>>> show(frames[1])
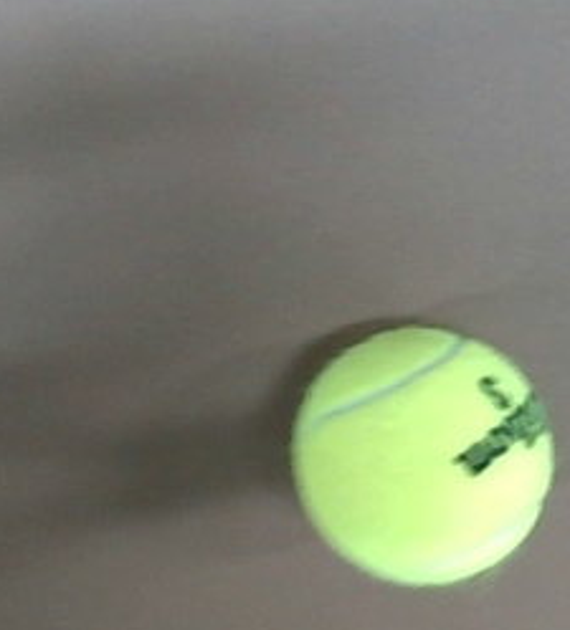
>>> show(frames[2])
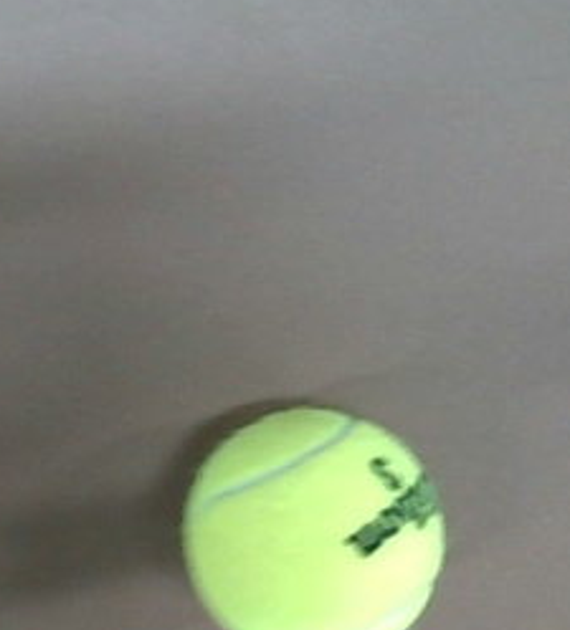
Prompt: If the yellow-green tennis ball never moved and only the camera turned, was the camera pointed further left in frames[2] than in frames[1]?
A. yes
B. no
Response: B

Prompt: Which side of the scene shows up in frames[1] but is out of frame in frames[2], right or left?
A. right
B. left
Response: B

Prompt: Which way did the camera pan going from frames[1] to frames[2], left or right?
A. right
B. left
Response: A

